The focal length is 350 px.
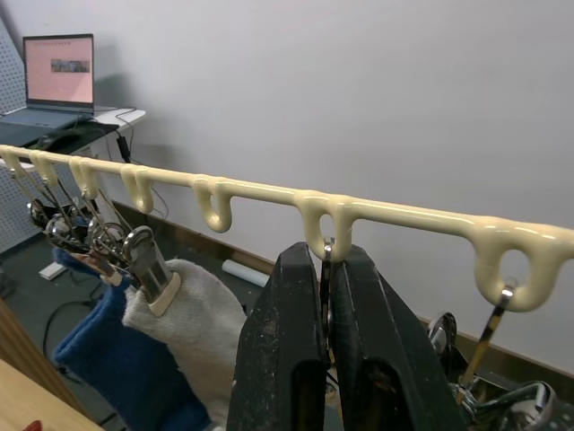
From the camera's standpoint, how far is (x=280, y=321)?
0.215 feet

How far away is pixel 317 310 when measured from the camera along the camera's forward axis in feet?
0.22

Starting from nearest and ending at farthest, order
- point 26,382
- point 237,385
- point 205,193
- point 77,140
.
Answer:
1. point 237,385
2. point 205,193
3. point 26,382
4. point 77,140

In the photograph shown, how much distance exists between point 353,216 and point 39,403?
38.1cm

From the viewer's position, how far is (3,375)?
1.173ft

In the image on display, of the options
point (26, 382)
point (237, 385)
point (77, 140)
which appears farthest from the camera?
point (77, 140)

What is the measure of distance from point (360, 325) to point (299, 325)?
0.038 ft

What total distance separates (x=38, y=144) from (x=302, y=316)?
1.14 m

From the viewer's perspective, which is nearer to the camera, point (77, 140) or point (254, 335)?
point (254, 335)

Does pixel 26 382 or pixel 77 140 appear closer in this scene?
pixel 26 382

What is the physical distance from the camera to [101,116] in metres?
1.09

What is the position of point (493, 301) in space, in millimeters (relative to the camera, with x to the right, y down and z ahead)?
(44, 19, 74)

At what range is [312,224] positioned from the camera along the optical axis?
0.09 m

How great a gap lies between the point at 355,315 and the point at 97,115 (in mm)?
1247

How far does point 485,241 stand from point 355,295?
1.11 inches

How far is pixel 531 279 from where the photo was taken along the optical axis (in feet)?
0.23

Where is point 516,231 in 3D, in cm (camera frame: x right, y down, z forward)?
(4.4, 0.3, 6.8)

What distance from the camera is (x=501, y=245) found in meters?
0.07

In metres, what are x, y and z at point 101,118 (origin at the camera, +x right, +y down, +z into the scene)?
(-0.581, -0.297, 1.079)

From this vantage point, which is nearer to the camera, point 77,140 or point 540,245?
point 540,245

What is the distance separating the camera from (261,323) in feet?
0.22

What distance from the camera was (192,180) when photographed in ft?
0.31
